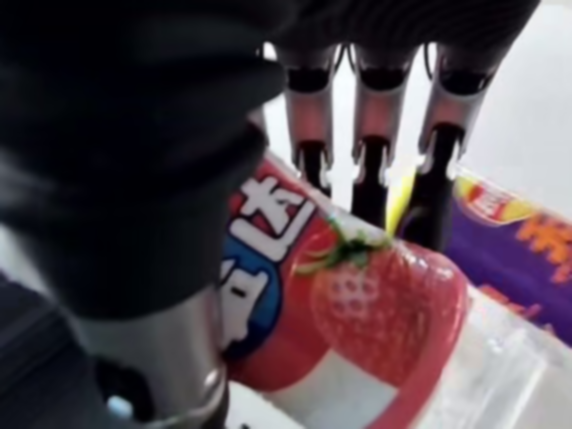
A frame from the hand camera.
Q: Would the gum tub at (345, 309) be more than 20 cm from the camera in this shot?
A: no
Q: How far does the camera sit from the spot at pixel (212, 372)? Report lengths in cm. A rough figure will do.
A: It's roughly 8 cm from the lens.
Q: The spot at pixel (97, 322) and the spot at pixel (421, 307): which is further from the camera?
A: My answer is the spot at pixel (421, 307).
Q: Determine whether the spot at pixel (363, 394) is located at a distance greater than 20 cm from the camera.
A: no
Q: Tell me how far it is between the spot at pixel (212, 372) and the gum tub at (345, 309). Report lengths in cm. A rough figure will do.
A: 3 cm
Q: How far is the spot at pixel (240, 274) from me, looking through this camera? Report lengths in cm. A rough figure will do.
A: 9 cm.
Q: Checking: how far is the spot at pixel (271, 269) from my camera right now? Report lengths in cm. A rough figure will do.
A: It's roughly 9 cm from the lens.
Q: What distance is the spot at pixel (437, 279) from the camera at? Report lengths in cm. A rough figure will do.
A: Roughly 9 cm.
